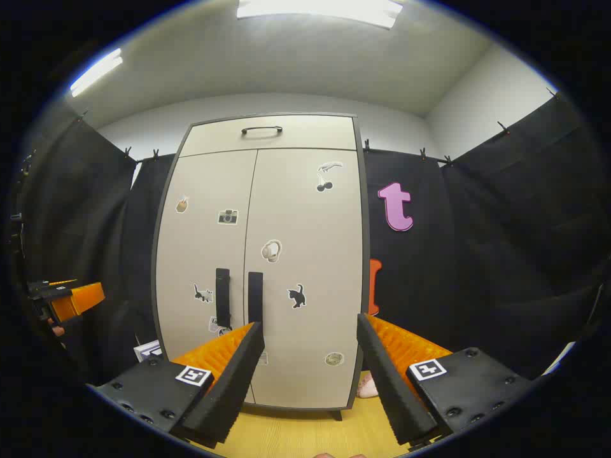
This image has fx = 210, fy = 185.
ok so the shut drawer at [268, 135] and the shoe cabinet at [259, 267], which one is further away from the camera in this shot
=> The shut drawer
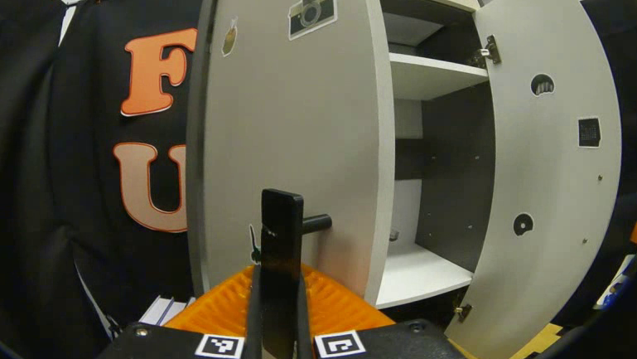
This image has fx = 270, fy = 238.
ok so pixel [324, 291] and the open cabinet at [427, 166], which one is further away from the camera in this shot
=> The open cabinet at [427, 166]
